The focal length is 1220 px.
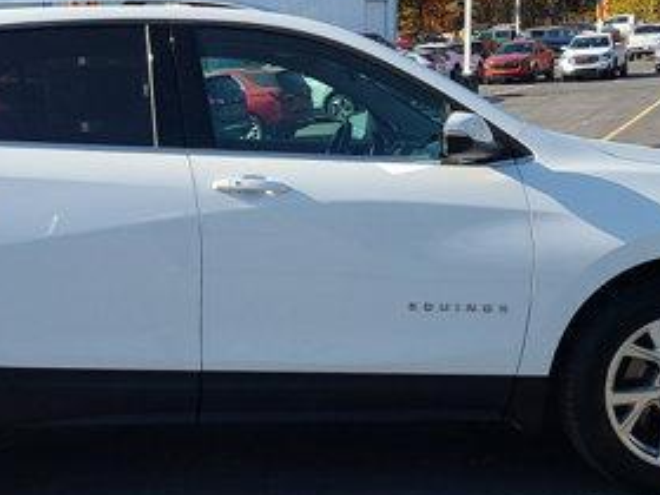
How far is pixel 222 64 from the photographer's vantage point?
4.38 m

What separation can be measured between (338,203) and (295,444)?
1.38m

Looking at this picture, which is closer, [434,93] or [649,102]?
[434,93]

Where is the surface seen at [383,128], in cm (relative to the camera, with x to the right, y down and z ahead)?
(19, -42, 436)

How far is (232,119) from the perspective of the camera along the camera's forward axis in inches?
170

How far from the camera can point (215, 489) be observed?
4.66m

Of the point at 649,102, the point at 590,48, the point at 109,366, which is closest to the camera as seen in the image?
the point at 109,366

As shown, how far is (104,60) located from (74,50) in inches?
4.8

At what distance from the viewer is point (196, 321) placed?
4.19 m

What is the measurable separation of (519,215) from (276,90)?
38.3 inches

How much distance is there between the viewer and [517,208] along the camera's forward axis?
4.29m

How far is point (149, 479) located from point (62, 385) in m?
0.72

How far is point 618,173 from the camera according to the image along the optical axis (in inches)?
174

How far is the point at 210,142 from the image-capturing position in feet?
14.0

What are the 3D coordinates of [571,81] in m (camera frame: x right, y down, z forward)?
(8.36, -5.80, 43.00)

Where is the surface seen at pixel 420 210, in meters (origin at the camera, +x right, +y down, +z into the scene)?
(0.31, -0.13, 4.24)

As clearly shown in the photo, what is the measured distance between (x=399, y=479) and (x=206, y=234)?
4.26ft

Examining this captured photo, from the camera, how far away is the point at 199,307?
13.7ft

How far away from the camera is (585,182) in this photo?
4.36m

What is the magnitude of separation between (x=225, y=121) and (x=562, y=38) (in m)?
56.3

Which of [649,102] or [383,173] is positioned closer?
[383,173]

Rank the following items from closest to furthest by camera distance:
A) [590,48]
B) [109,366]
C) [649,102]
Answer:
[109,366], [649,102], [590,48]
